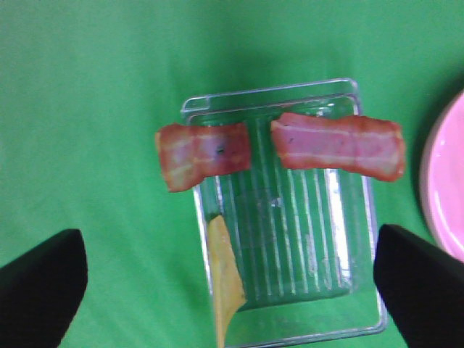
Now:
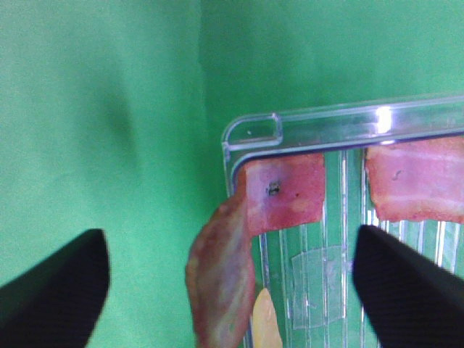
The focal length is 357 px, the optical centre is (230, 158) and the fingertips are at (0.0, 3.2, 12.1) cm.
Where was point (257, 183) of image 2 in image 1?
[209, 146]
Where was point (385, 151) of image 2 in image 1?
[281, 126]
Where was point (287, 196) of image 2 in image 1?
[228, 154]
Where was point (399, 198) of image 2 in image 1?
[294, 154]
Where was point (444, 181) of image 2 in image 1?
[319, 144]
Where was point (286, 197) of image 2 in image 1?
[227, 154]
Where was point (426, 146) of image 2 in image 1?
[306, 123]
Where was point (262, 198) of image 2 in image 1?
[213, 155]
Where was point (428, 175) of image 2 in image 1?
[310, 141]
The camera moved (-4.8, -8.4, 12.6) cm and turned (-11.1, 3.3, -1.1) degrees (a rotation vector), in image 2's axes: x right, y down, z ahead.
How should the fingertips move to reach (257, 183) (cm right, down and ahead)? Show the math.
In image 1: (209, 146)
Lens distortion: small
Without the rotation = (209, 146) rotated by (11.1, -3.3, 1.1) degrees = (188, 75)
Disparity in y = 75 − 183 = -108 px
Pixels from centre = 75 − 158 = -83 px
Depth = (focal length × move down − pixels from centre × move ahead) / disparity = (357 × (-8.4) − (-83) × 12.6) / (-108) = (-2998.8 − (-1045.8)) / (-108) = -1953 / (-108) = 18.1 cm
Right of the camera = (x − centre x) × depth / focal length = (257 − 230) × 18.1 / 357 = 1.4 cm
Down from the camera = (y − centre y) × depth / focal length = (183 − 158) × 18.1 / 357 = 1.3 cm
Offset = (right, down, depth) − fingertips = (1.4, 1.3, 18.1) − (0.0, 3.2, 12.1) = (1.4, -1.9, 6.0) cm
Between the fingers? no
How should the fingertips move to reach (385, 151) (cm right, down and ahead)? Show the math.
In image 1: (281, 126)
Lens distortion: small
Without the rotation = (281, 126) rotated by (11.1, -3.3, 1.1) degrees = (263, 55)
Disparity in x = 263 − 385 = -122 px
Pixels from centre = 263 − 230 = 33 px
Depth = (focal length × move right − pixels from centre × move ahead) / disparity = (357 × (-4.8) − 33 × 12.6) / (-122) = (-1713.6 − 415.8) / (-122) = -2129.4 / (-122) = 17.5 cm
Right of the camera = (x − centre x) × depth / focal length = (385 − 230) × 17.5 / 357 = 7.6 cm
Down from the camera = (y − centre y) × depth / focal length = (151 − 158) × 17.5 / 357 = -0.3 cm
Offset = (right, down, depth) − fingertips = (7.6, -0.3, 17.5) − (0.0, 3.2, 12.1) = (7.6, -3.5, 5.4) cm
Between the fingers? no
